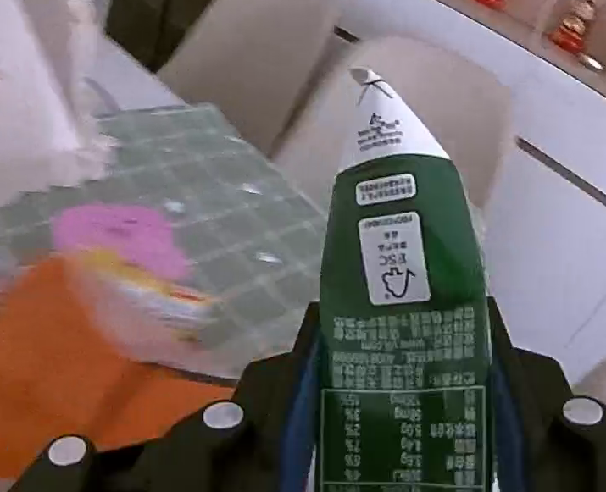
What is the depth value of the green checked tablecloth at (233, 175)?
59.2 centimetres
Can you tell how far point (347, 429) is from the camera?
10.0 centimetres
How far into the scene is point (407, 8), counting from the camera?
111.0 centimetres
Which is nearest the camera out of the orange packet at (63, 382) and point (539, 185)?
the orange packet at (63, 382)
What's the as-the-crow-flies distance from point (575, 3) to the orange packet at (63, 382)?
131.9 centimetres
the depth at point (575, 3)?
106.0 centimetres
